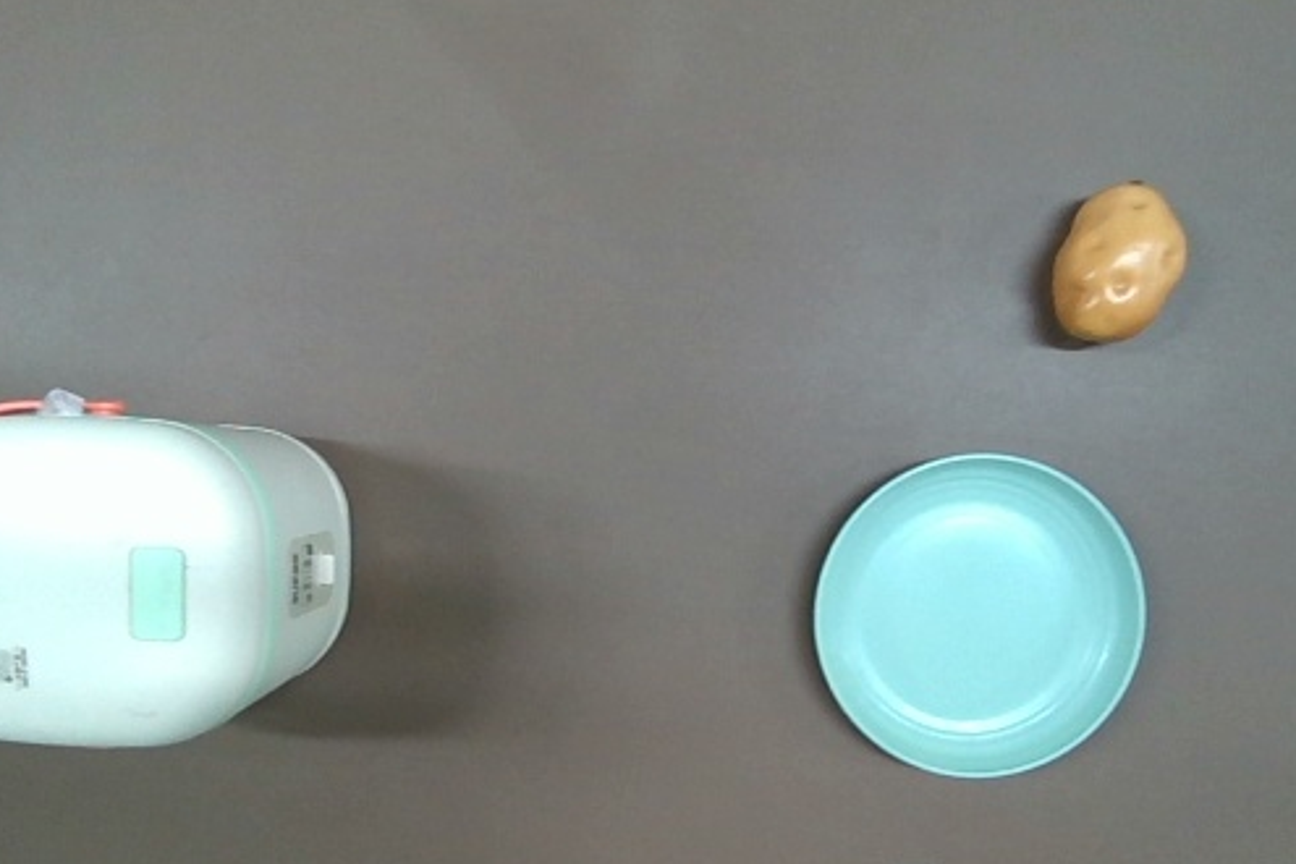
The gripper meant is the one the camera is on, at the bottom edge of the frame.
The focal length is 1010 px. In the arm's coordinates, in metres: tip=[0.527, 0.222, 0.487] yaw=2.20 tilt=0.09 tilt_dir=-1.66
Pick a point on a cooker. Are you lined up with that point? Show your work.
Cooker: at (106, 577)
Where the gripper would land: (704, 544)
Offset right in the image ≈ -0.274 m
Offset up in the image ≈ 0.006 m, ignoring height (the point only appears below the landing spot because of the viewpoint)
Image right, in the arm's axes = (cos(yaw), sin(yaw)) = (cos(2.20), sin(2.20)) = (-0.589, 0.808)
Image up, in the arm's axes = (-sin(yaw), cos(yaw)) = (-0.808, -0.589)
Move = offset right · image right + offset up · image up = -0.274 · (-0.589, 0.808) + 0.006 · (-0.808, -0.589) = (0.157, -0.225) m
Goal = tip + move = (0.527, 0.222) + (0.157, -0.225) = (0.684, -0.003) m
Length of the move = √(0.157² + (-0.225)²) = 0.274 m
Lined up (within 0.02 m)? 0.274 ≥ 0.02, so no
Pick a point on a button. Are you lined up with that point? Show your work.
Button: at (158, 595)
Where the gripper would land: (704, 544)
Offset right in the image ≈ -0.249 m
Offset up in the image ≈ -0.003 m
Image right, in the arm's axes = (cos(yaw), sin(yaw)) = (cos(2.20), sin(2.20)) = (-0.589, 0.808)
Image up, in the arm's axes = (-sin(yaw), cos(yaw)) = (-0.808, -0.589)
Move = offset right · image right + offset up · image up = -0.249 · (-0.589, 0.808) + (-0.003) · (-0.808, -0.589) = (0.149, -0.199) m
Goal = tip + move = (0.527, 0.222) + (0.149, -0.199) = (0.676, 0.023) m
Length of the move = √(0.149² + (-0.199)²) = 0.249 m
Lined up (within 0.02 m)? 0.249 ≥ 0.02, so no
